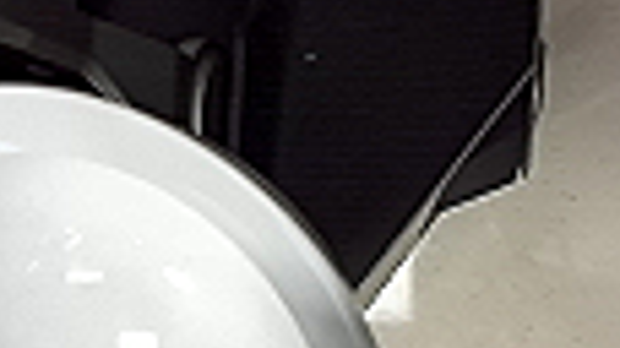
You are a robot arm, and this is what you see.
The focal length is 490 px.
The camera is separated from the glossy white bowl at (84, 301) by 6 inches.
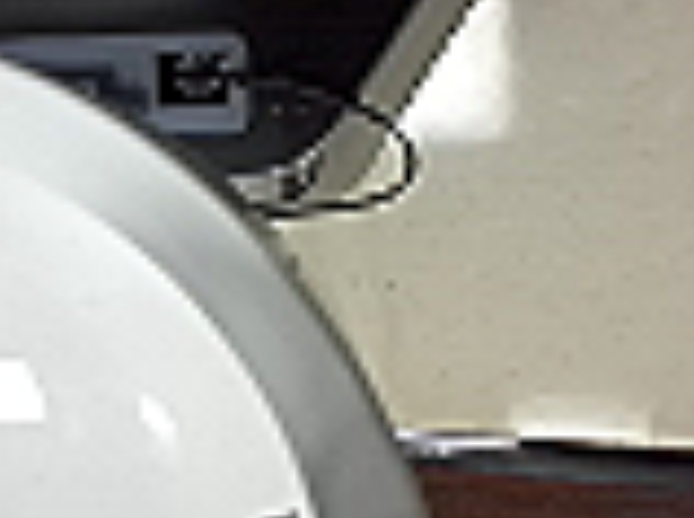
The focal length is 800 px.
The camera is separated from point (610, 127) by 28 inches.
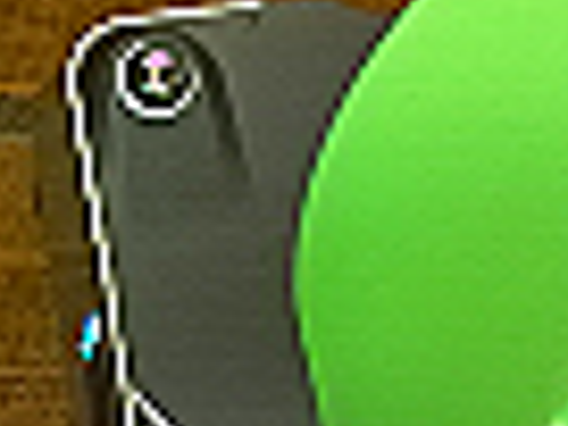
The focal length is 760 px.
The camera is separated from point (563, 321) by 4 inches.
